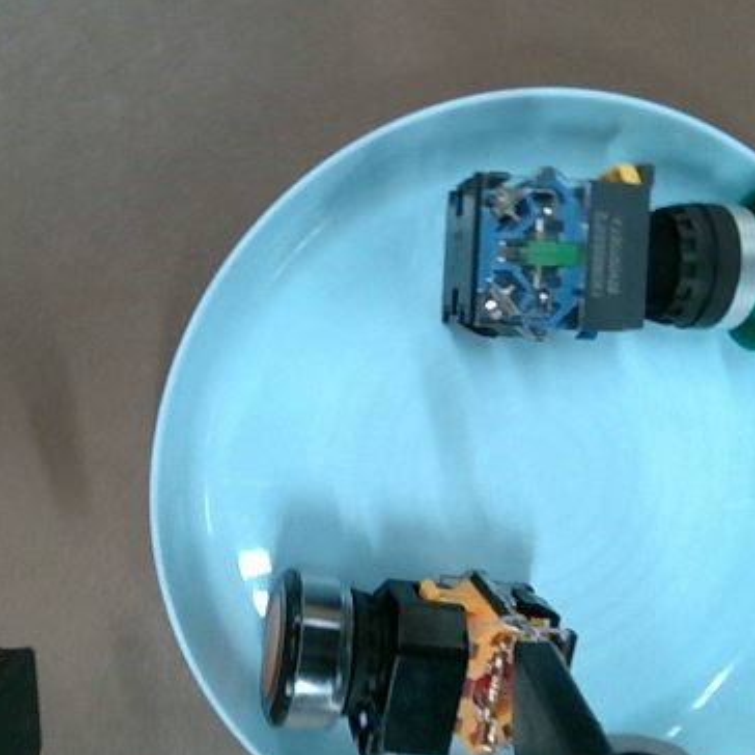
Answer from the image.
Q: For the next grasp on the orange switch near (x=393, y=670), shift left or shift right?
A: Right
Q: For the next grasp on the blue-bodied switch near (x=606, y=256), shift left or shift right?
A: Right
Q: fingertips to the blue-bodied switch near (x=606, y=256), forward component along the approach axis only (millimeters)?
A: ~12 mm
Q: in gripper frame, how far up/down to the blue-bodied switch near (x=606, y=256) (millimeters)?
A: Up: 83 mm
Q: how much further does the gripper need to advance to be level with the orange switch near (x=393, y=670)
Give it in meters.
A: ~0.011 m
